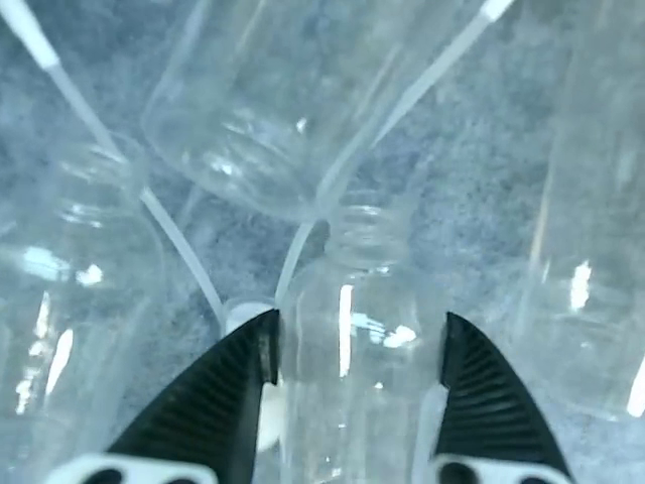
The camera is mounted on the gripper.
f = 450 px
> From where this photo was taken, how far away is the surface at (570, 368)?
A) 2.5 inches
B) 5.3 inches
B)
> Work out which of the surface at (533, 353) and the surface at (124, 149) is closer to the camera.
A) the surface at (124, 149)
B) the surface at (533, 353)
A)
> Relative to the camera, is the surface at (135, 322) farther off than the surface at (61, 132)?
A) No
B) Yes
B)
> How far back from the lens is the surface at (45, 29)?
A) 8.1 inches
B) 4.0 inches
B)
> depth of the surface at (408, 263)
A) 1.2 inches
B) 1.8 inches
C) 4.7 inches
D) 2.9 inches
C)
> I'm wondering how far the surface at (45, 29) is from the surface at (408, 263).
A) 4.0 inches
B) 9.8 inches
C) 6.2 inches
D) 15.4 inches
A)
